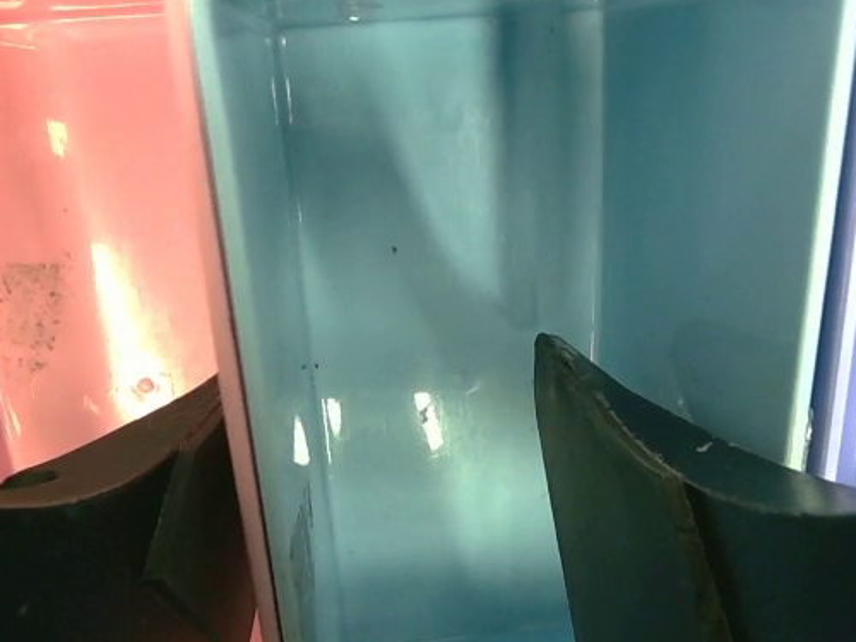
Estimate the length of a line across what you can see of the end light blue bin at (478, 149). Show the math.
Physical size: about 7.7 cm
Edge pixels: (236, 326), (823, 293)
Size in pixels = sqrt((823 - 236)^2 + (326 - 293)^2) = 588 px
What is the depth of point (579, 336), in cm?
15.6
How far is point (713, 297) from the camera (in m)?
0.11
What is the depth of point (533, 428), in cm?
16.2
